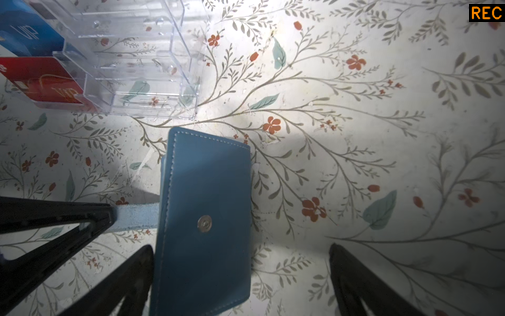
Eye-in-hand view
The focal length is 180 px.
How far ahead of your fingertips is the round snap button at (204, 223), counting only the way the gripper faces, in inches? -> 0.7 inches.
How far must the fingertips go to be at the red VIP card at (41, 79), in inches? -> 9.6 inches.
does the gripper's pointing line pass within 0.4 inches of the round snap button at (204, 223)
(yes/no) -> No.
